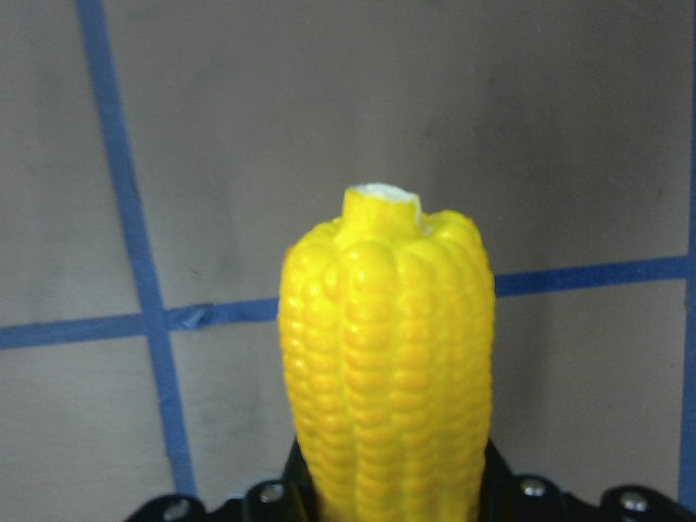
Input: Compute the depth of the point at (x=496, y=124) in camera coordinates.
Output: That's 20.4 cm.
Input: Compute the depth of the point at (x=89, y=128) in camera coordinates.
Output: That's 19.9 cm.
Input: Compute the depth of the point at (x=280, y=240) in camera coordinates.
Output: That's 21.1 cm.
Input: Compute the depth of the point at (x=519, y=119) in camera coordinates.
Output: That's 20.3 cm.
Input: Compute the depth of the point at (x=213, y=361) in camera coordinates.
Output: That's 22.1 cm.
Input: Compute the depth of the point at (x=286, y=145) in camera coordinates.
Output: That's 20.3 cm.
